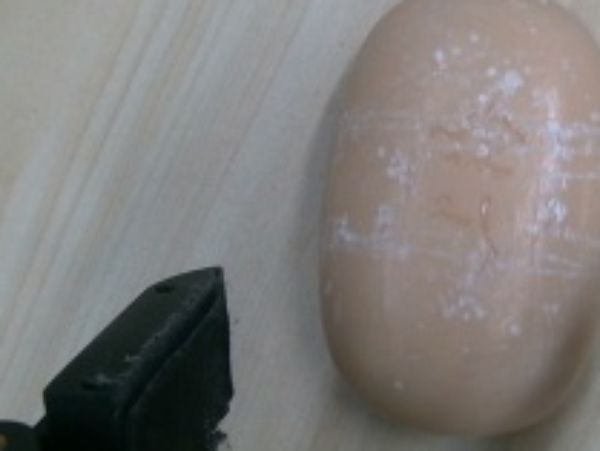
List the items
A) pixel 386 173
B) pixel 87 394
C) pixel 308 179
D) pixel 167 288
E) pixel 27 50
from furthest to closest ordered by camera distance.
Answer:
pixel 27 50
pixel 308 179
pixel 386 173
pixel 167 288
pixel 87 394

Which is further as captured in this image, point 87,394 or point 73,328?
point 73,328

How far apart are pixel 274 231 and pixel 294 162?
0.055ft

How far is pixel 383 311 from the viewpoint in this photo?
4.50 inches

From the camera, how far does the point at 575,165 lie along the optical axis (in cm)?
11.1

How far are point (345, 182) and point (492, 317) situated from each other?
0.125 ft

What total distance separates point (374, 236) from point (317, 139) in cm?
4.1

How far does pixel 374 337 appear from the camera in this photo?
11.5 cm

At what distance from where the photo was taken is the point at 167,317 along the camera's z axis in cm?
8.3

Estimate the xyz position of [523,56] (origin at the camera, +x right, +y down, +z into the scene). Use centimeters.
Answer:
(4.3, -3.2, 11.6)

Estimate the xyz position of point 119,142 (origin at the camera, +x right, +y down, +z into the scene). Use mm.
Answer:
(-43, -20, 160)

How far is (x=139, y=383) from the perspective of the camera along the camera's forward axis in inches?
2.79

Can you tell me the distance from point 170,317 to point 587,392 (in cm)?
9.3

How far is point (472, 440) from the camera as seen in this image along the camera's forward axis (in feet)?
0.427

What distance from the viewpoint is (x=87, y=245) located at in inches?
6.17

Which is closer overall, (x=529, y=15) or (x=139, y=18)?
(x=529, y=15)

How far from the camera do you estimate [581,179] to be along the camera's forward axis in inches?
4.35

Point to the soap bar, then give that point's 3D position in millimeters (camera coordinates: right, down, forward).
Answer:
(469, 205), at (31, -4, 112)
